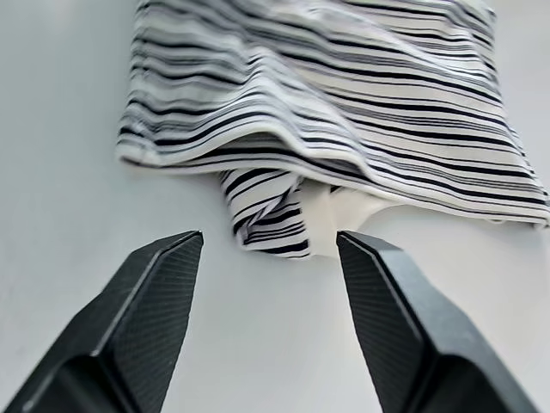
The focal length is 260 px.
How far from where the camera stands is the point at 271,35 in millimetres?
166

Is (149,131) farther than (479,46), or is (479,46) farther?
(479,46)

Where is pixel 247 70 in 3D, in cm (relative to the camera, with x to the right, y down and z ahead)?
(-1.4, -8.7, 15.0)

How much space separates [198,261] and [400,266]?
0.067m

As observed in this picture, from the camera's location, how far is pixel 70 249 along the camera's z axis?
11.7 cm

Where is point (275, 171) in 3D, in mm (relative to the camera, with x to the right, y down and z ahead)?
(1, -26, 135)

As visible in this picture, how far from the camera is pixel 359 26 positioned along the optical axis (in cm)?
17.8

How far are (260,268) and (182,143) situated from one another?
0.075 meters

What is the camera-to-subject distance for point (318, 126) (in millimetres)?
145

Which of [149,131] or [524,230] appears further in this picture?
[524,230]

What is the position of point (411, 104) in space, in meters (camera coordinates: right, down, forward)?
(0.100, -0.085, 0.190)

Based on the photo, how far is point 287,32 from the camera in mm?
168

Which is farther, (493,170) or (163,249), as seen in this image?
(493,170)

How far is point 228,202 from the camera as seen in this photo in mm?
138

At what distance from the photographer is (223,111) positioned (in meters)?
0.135

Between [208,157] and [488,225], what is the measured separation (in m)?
0.188

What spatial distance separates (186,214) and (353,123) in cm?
12.7

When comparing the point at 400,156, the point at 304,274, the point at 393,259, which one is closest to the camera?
the point at 393,259

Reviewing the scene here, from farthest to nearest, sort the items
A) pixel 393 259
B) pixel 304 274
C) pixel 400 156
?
pixel 400 156, pixel 304 274, pixel 393 259

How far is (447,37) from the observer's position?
217 mm

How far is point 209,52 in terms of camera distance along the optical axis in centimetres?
15.0

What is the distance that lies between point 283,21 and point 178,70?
0.076 m

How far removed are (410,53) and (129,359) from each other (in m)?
0.240
